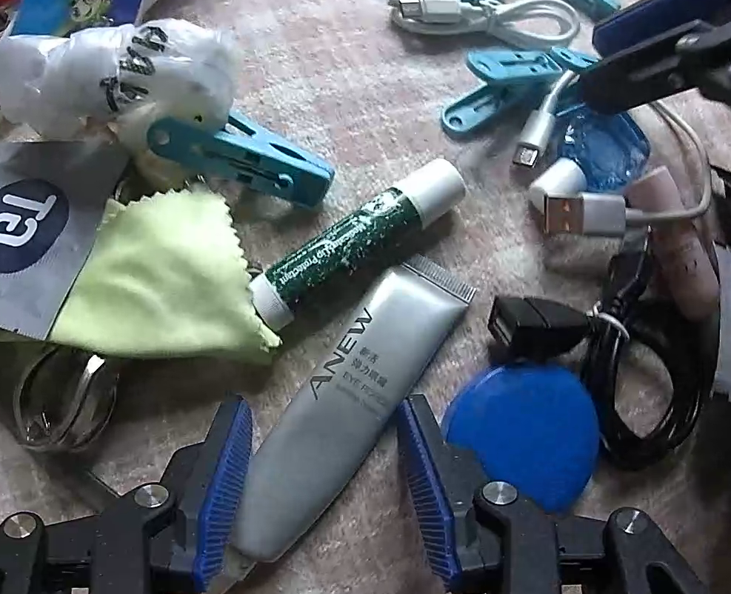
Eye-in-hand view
How far away from the viewer does the spot at (72, 113) sit? Answer in inches. Reply in plain English.
The z-distance from the camera to the spot at (72, 113) is 4 inches.
Is the silver tube seen at (346, 416) in excess of 8 inches from the lens? Reply YES or NO.
NO
I want to know how far the spot at (72, 113) is from the spot at (258, 370). Answer in inches. Reply in plain English.
The direct distance between the spot at (72, 113) and the spot at (258, 370) works out to 4 inches.
Estimate the distance from the camera to the spot at (316, 414). Answer in inches. Reply in plain English.
The spot at (316, 414) sits 4 inches from the camera.
what is distance of the spot at (544, 76) to the camera
Answer in inches. Reply in plain English.
Along the camera's viewing axis, the spot at (544, 76) is 5 inches out.
